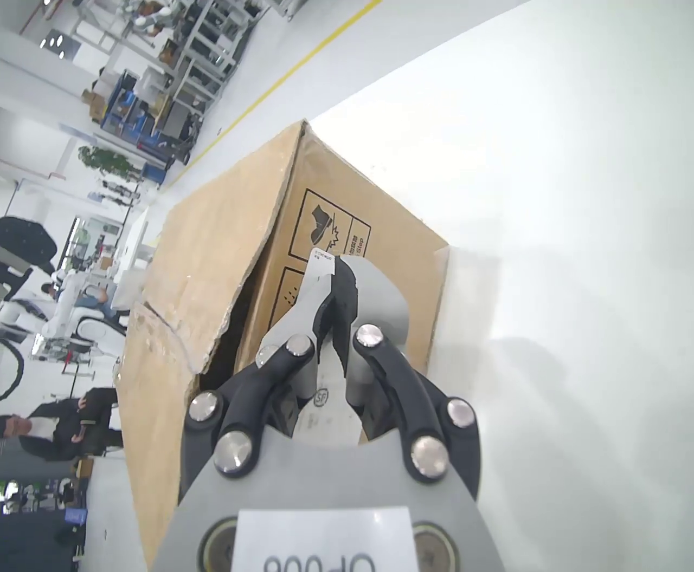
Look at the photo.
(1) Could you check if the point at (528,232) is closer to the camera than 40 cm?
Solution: Yes
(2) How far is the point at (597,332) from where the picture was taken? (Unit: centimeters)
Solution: Somewhere near 14.4 cm.
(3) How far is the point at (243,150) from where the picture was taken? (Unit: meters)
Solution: Approximately 2.579 m.
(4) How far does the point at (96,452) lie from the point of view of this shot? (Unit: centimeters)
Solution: Maybe 176.7 cm.
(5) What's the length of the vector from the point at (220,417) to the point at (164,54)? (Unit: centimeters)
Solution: Close to 586.6 cm.
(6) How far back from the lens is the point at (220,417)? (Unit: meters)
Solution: I'd estimate 0.065 m.
